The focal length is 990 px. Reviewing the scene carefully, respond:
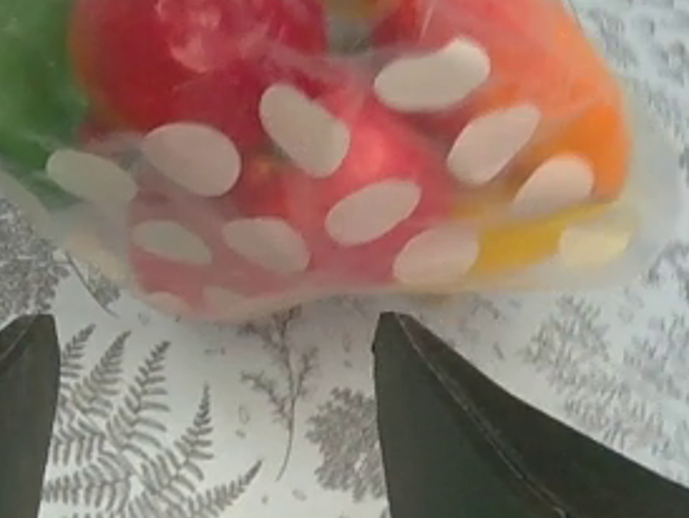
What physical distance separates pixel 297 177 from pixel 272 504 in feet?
0.69

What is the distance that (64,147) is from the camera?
26.6 cm

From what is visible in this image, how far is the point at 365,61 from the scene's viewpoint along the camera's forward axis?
0.24 metres

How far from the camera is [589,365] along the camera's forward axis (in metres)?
0.47

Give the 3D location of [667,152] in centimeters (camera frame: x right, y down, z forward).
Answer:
(16.5, -5.6, 53.2)

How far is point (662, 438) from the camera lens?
1.489 ft

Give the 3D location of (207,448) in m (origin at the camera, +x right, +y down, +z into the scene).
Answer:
(-0.061, 0.084, 0.438)

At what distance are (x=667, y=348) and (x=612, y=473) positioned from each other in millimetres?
406

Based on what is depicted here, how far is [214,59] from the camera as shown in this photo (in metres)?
0.24

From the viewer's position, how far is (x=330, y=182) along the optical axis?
261mm

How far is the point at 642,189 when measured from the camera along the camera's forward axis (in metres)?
0.52

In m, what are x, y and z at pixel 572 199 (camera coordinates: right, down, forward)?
(0.067, -0.018, 0.306)

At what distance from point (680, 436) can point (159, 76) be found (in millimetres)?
311

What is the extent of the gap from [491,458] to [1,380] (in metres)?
0.06

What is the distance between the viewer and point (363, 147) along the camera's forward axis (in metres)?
0.26

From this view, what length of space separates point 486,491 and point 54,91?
0.20 m

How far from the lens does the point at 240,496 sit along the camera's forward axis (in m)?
0.43

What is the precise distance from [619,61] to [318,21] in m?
0.36
